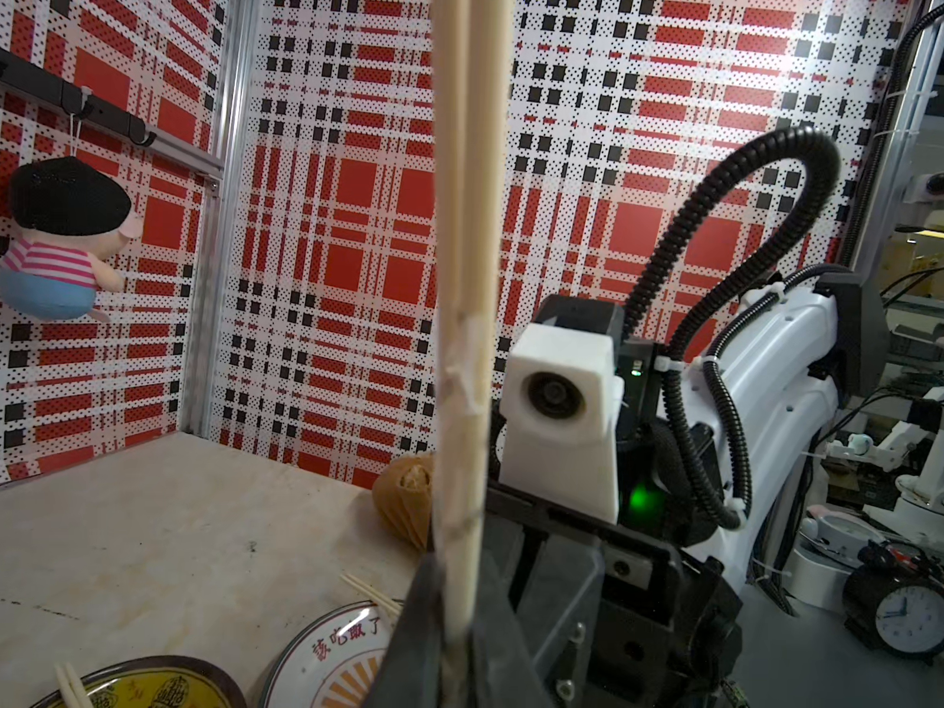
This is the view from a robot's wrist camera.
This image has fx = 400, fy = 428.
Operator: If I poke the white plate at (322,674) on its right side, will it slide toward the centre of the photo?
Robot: No.
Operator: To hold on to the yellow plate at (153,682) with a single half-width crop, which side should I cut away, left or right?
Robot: Right.
